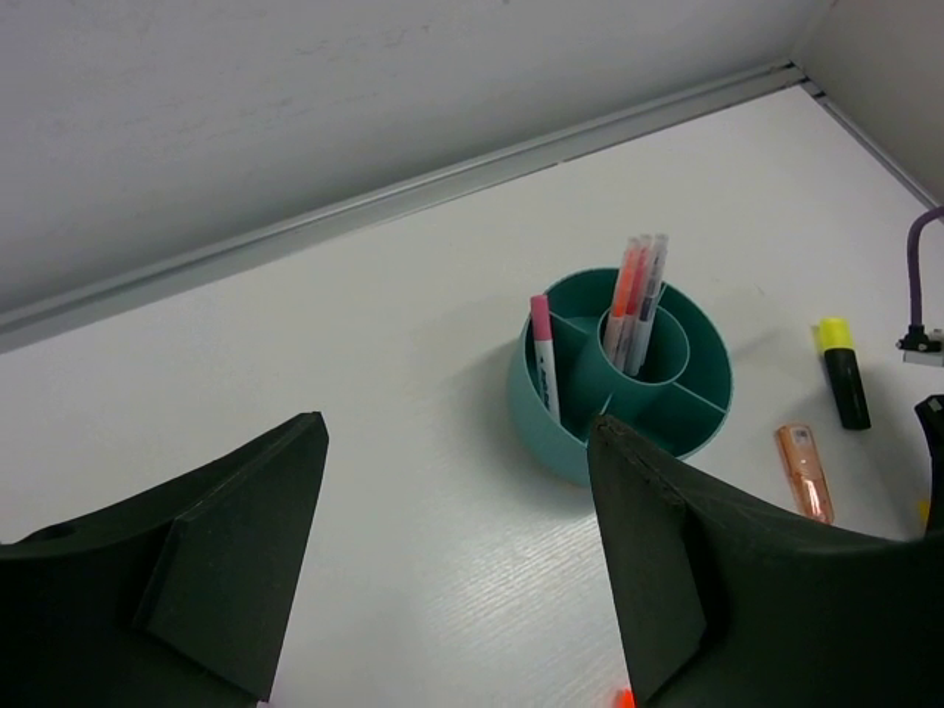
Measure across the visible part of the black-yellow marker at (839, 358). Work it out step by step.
Actual size ≈ 10.6 cm
Endpoints: (829, 317), (857, 429)
Size in pixels = √((857 - 829)² + (429 - 317)²) = 115 px
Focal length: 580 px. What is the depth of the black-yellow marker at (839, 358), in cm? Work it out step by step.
Depth = focal length · actual size / size in pixels = 580 · 10.6 / 115 = 53.5 cm
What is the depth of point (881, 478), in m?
0.484
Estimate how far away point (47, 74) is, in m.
0.357
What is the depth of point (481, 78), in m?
0.547
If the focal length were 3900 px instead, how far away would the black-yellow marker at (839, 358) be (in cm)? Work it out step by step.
Depth = focal length · actual size / size in pixels = 3900 · 10.6 / 115 = 359.5 cm
